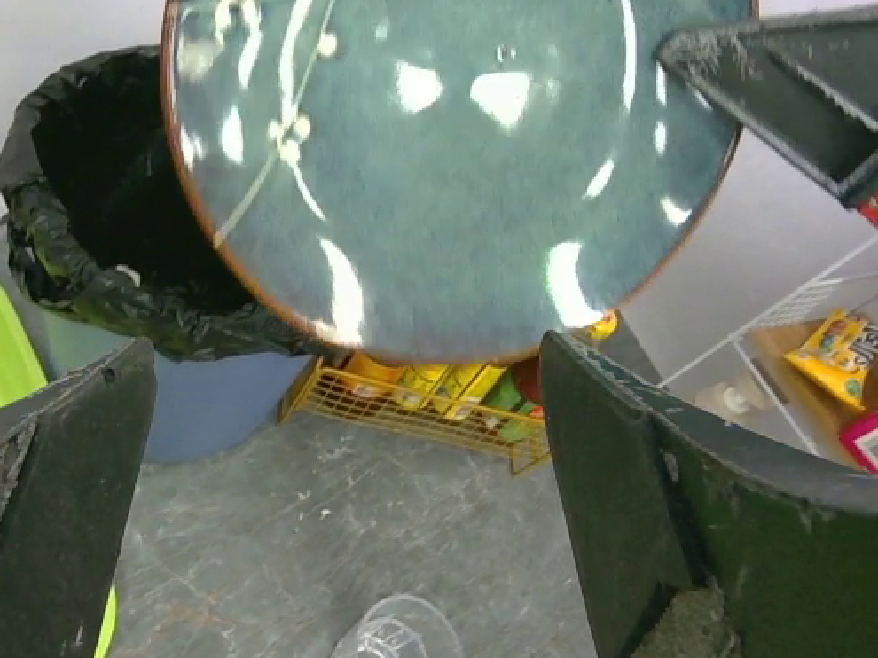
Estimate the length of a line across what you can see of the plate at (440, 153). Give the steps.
Physical size ~ 19.7 cm
Opposite edges: (164, 100), (701, 100)
Apparent size = 701 - 164 = 537 px
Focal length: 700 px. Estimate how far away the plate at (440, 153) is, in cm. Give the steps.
Depth = focal length * physical size / apparent size = 700 * 19.7 / 537 = 25.7 cm
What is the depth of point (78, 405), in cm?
10.9
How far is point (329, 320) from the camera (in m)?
0.260
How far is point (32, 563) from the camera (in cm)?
9.4
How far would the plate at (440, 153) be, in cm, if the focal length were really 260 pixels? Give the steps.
Depth = focal length * physical size / apparent size = 260 * 19.7 / 537 = 9.5 cm
